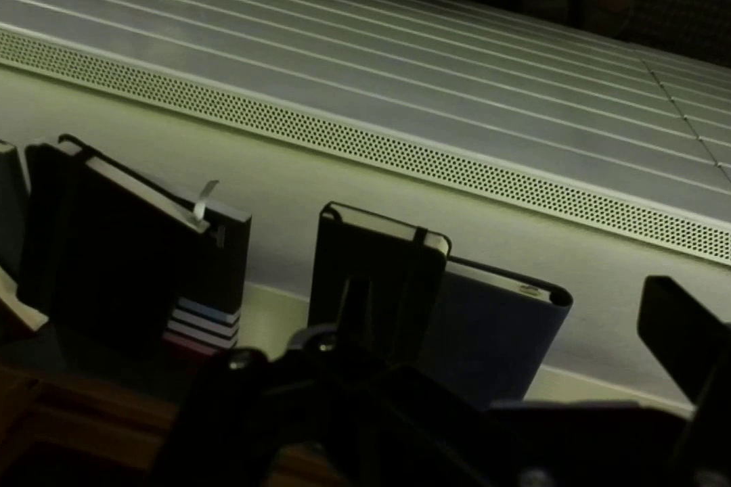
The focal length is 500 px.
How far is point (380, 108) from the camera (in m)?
0.475
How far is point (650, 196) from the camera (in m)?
0.444
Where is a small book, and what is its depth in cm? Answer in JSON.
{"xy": [499, 313], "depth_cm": 27.6}
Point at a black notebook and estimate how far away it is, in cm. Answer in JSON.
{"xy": [375, 249], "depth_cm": 24.9}
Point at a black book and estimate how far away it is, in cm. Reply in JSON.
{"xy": [3, 181], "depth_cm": 29.8}
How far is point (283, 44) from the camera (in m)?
0.564
